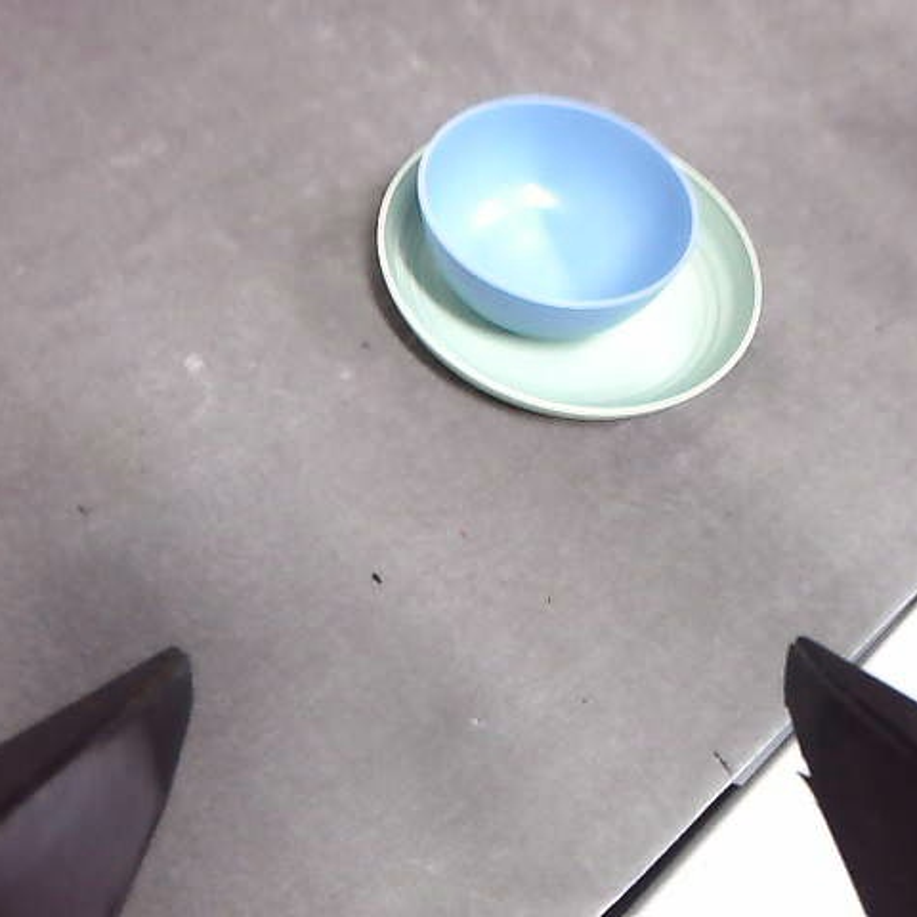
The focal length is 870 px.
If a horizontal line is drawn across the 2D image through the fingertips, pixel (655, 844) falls below it.
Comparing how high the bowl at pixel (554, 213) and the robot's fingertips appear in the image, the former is higher.
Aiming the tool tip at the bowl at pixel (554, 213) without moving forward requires 3.3 centimetres right and 3.2 centimetres up.
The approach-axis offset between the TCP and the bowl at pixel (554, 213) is 38.3 centimetres.
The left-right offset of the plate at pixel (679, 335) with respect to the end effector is 9.9 centimetres right.
